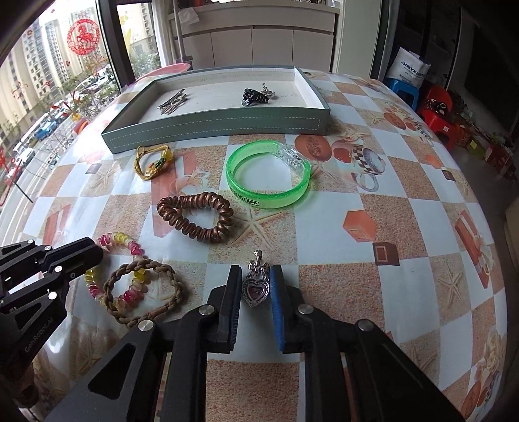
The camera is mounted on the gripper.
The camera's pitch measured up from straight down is 35 degrees.
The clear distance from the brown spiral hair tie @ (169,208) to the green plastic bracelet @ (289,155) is 11 mm.
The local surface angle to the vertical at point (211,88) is 88 degrees.
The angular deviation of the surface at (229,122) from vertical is 2 degrees.
